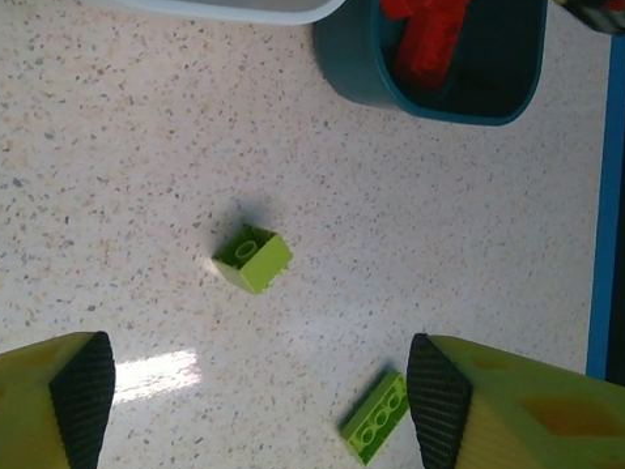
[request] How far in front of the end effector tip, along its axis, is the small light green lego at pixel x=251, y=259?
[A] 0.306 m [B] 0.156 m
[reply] B
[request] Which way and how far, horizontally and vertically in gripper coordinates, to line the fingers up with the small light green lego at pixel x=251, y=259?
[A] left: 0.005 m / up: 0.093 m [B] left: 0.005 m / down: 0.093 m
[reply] B
